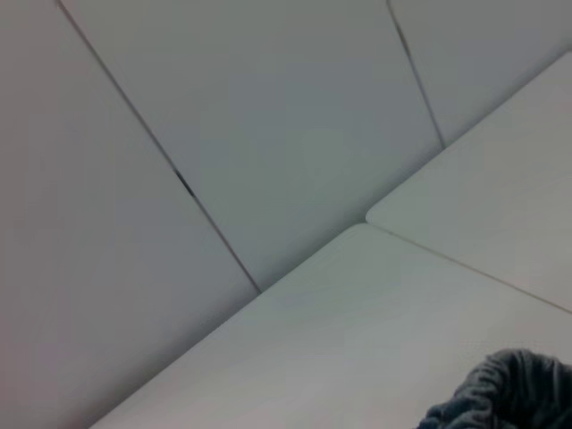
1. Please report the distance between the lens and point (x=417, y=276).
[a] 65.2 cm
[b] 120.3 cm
a
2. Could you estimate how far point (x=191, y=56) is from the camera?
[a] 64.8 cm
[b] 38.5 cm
a
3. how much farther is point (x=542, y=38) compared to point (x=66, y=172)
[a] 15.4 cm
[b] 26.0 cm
b
